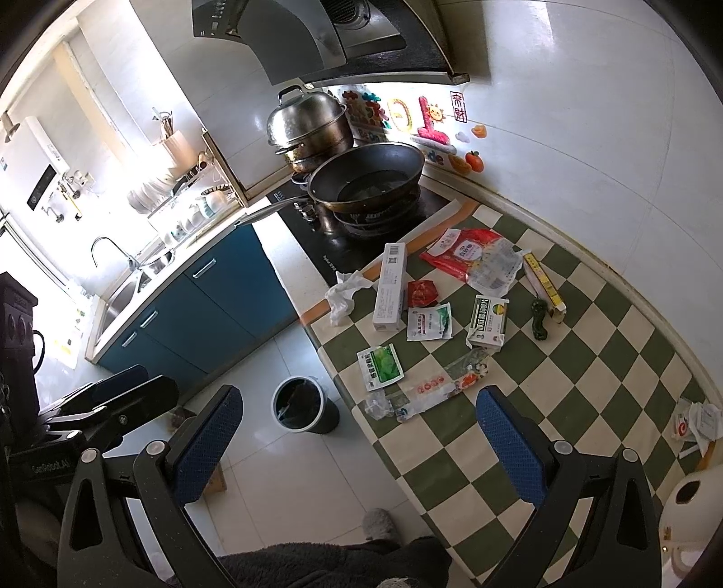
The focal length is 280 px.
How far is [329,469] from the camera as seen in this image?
1080 millimetres

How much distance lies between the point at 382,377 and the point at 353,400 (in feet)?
0.219

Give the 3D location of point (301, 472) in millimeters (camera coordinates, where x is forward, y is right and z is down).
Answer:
(1103, -284, 758)

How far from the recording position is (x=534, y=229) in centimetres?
55.0

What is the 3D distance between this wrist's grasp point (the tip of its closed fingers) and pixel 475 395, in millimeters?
367

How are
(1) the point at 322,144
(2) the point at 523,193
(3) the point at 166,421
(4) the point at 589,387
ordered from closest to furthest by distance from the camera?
(4) the point at 589,387, (2) the point at 523,193, (1) the point at 322,144, (3) the point at 166,421

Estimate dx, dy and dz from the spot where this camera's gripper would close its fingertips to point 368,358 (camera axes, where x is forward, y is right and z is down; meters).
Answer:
(0.396, 0.009, 0.059)

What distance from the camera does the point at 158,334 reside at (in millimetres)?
1143

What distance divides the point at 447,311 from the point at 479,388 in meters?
0.162

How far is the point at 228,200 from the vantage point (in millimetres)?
1058

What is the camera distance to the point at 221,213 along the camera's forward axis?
1.059m

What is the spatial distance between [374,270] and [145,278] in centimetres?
136.3

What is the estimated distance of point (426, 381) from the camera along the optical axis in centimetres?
46.8

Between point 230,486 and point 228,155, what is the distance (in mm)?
1584

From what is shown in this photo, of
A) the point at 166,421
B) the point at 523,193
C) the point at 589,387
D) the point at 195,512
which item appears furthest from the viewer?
the point at 166,421

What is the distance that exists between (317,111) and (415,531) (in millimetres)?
1552

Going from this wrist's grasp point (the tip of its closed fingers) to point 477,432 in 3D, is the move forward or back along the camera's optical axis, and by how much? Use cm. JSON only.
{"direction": "forward", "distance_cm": 26.0}

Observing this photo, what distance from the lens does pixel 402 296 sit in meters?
0.566

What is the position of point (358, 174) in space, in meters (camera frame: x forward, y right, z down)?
(0.771, -0.015, -0.394)

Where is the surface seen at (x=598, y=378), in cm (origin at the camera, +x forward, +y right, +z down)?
(34.7, 40.9, 12.4)

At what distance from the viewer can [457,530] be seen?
1.006ft

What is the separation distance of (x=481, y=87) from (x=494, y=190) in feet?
0.893

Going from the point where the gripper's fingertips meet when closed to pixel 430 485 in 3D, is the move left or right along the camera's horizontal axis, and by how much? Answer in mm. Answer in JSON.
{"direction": "right", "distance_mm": 105}

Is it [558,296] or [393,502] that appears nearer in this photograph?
[558,296]

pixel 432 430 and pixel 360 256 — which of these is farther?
pixel 360 256

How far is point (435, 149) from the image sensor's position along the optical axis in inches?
27.31

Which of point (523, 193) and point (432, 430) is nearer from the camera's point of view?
point (432, 430)
